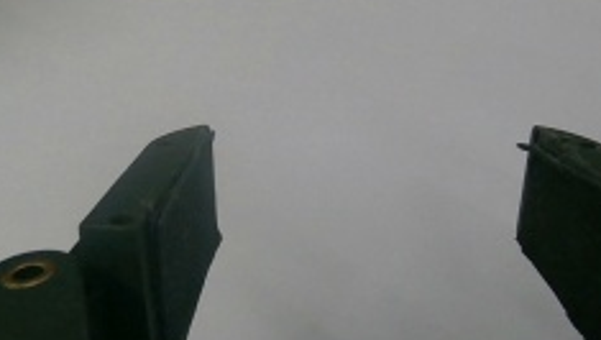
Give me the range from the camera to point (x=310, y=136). approx. 202 millimetres
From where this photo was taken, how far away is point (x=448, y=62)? approx. 218 millimetres
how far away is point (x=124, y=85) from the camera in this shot approx. 238 millimetres
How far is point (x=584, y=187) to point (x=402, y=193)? approx. 101 millimetres
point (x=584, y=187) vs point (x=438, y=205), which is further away point (x=438, y=205)
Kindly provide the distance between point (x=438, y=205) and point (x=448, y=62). approx. 72 millimetres
